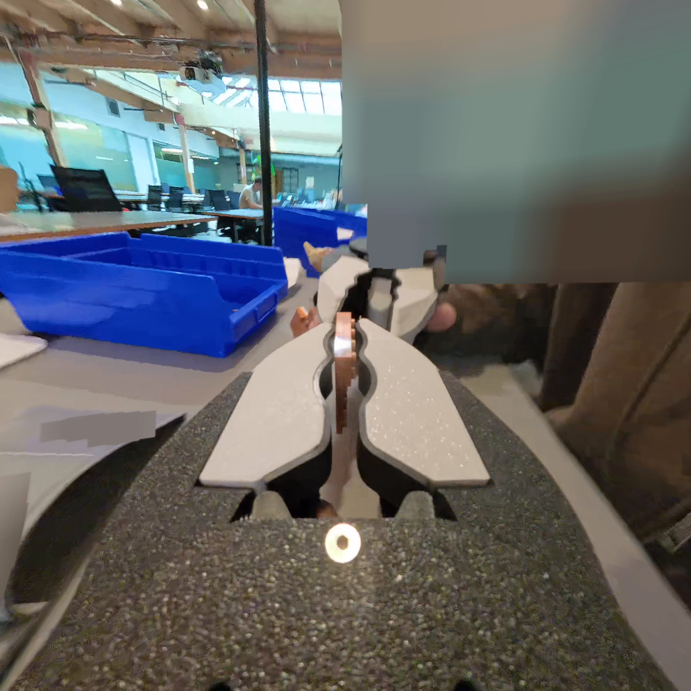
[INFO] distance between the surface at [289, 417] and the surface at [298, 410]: 0.3 cm
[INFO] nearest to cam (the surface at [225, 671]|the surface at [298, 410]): the surface at [225, 671]
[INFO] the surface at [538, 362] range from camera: 39.8 cm
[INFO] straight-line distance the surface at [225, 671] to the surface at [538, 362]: 45.8 cm
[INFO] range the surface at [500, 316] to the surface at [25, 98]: 830.7 cm
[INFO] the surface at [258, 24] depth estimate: 122.2 cm
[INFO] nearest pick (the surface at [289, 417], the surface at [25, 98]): the surface at [289, 417]
